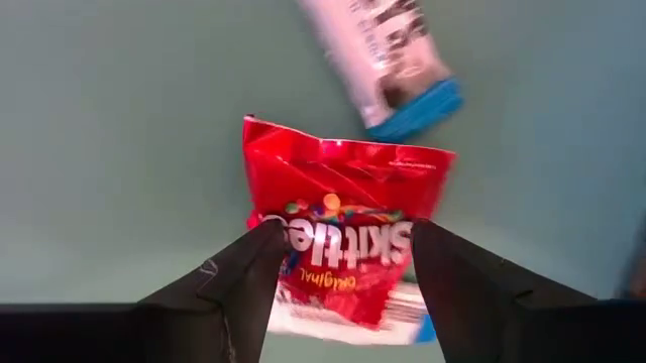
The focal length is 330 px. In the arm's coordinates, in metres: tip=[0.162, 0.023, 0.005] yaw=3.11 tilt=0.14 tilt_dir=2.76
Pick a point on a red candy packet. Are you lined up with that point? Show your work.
Red candy packet: pixel (346, 190)
Where the gripper would land: (351, 231)
Error right in the image ≈ -0.001 m
Error up in the image ≈ 0.014 m
Image right, in the arm's axes = (cos(yaw), sin(yaw)) = (cos(3.11), sin(3.11)) = (-1.000, 0.032)
Image up, in the arm's axes = (-sin(yaw), cos(yaw)) = (-0.032, -1.000)
Move = error right · image right + error up · image up = -0.001 · (-1.000, 0.032) + 0.014 · (-0.032, -1.000) = (0.001, -0.014) m
Goal = tip + move = (0.162, 0.023) + (0.001, -0.014) = (0.163, 0.009) m
Length of the move = √(0.001² + (-0.014)²) = 0.014 m
Lined up (within 0.02 m)? 0.014 < 0.02, so yes
